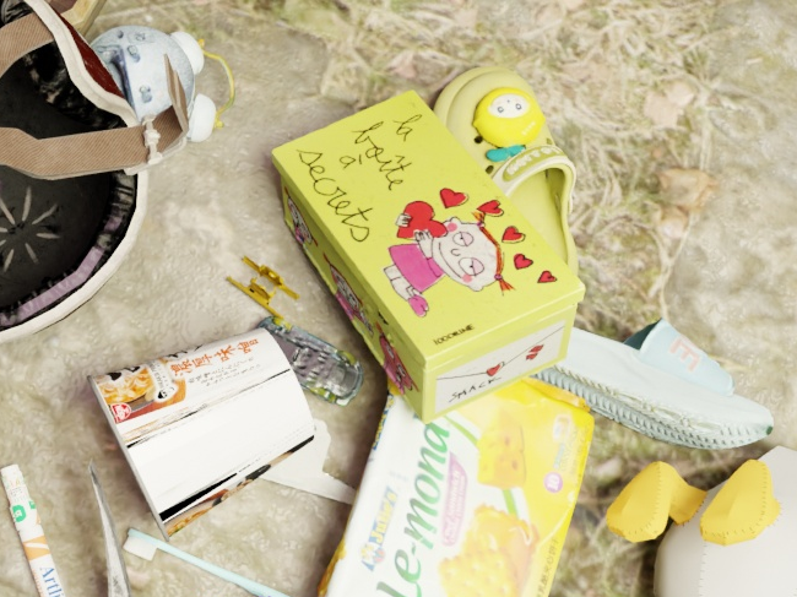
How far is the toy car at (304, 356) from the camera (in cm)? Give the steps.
Opposite edges: (257, 325), (362, 382)
Physical size parallel to the image plane ~ 8.8 cm
Apparent size = sqrt((362 - 257)**2 + (382 - 325)**2) = 119 px
Focal length ~ 1130 px
Depth = focal length * physical size / apparent size = 1130 * 8.8 / 119 = 83.6 cm
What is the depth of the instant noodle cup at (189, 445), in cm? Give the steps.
Opposite edges: (124, 458), (296, 374)
Physical size parallel to the image plane ~ 13.0 cm
Apparent size = sqrt((296 - 124)**2 + (458 - 374)**2) = 191 px
Depth = focal length * physical size / apparent size = 1130 * 13.0 / 191 = 76.9 cm
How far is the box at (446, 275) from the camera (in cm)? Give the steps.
Opposite edges: (343, 118), (516, 380)
Physical size parallel to the image plane ~ 21.6 cm
Apparent size = sqrt((516 - 343)**2 + (380 - 118)**2) = 314 px
Depth = focal length * physical size / apparent size = 1130 * 21.6 / 314 = 77.7 cm
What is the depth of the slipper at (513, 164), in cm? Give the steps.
Opposite edges: (435, 100), (578, 267)
Physical size parallel to the image plane ~ 16.5 cm
Apparent size = sqrt((578 - 435)**2 + (267 - 100)**2) = 220 px
Depth = focal length * physical size / apparent size = 1130 * 16.5 / 220 = 84.8 cm
